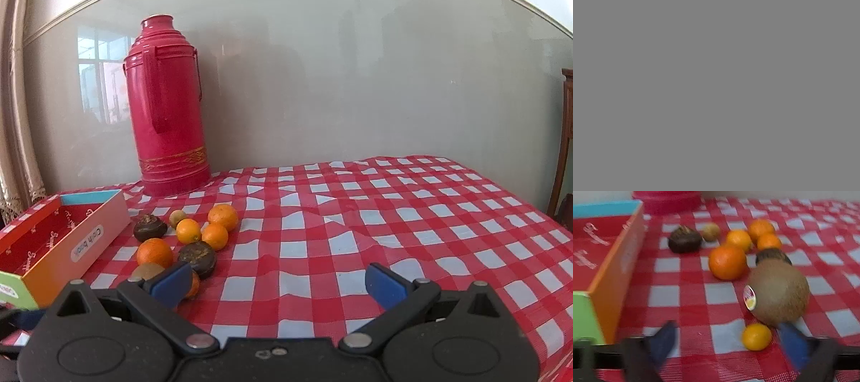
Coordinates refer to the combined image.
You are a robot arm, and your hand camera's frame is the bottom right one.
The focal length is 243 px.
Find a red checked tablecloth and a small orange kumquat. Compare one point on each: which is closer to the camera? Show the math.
Red checked tablecloth: pixel (842, 302), depth ≈ 23.3 cm
Small orange kumquat: pixel (756, 336), depth ≈ 17.3 cm
Depths: 17.3 < 23.3
Closer: small orange kumquat
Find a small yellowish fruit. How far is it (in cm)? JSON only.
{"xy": [711, 232], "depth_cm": 34.1}
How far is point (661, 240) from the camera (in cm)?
34.8
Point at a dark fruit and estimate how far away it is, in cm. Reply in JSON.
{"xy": [685, 239], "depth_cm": 30.7}
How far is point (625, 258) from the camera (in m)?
0.222
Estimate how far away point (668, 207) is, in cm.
44.0
